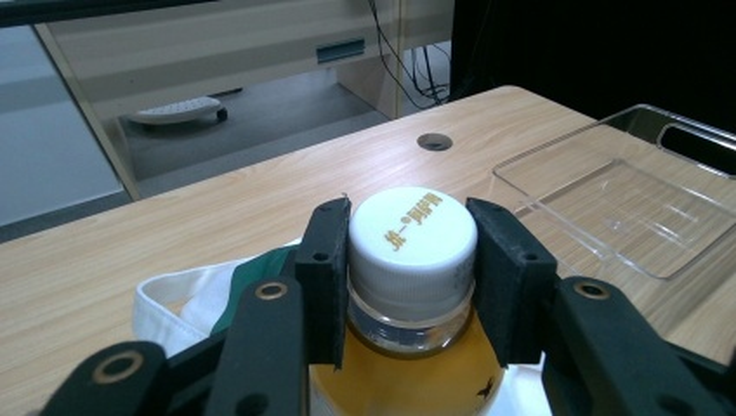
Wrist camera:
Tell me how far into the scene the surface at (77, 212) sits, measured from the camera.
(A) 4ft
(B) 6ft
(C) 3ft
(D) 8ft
A
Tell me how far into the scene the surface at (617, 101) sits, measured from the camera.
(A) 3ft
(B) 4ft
B
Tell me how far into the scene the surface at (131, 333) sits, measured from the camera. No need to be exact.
1ft
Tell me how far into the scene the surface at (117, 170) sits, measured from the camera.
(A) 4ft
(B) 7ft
A
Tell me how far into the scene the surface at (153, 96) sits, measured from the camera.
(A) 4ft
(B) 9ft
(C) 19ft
A
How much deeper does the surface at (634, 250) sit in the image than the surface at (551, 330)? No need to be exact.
1ft
